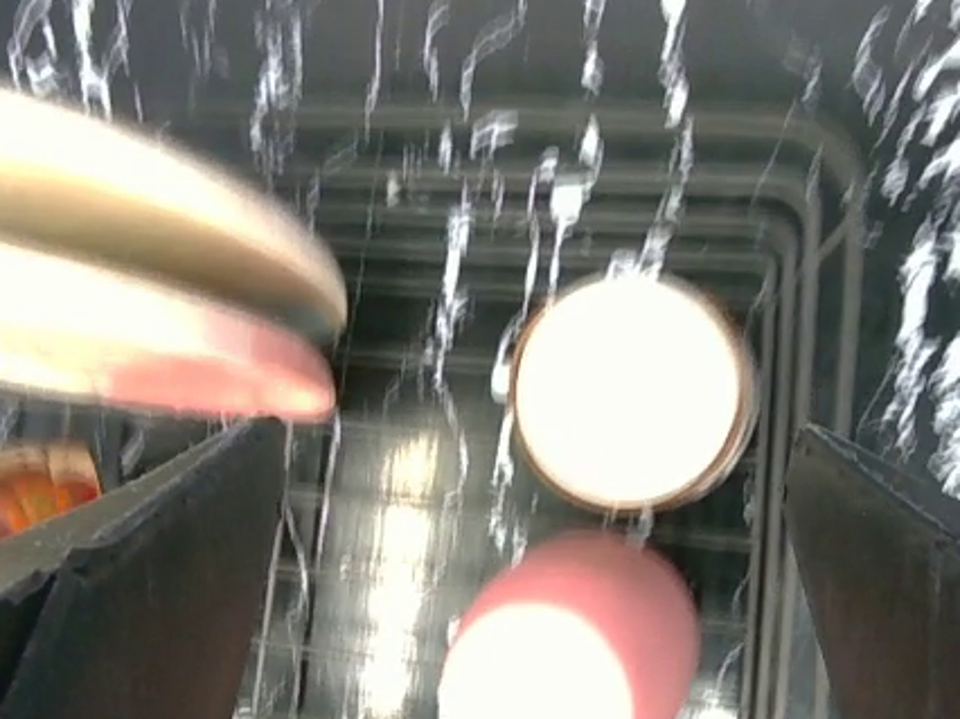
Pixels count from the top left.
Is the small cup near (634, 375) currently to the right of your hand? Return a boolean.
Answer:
True
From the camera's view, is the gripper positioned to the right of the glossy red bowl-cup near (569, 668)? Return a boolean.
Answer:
False
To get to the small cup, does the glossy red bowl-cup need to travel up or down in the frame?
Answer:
up
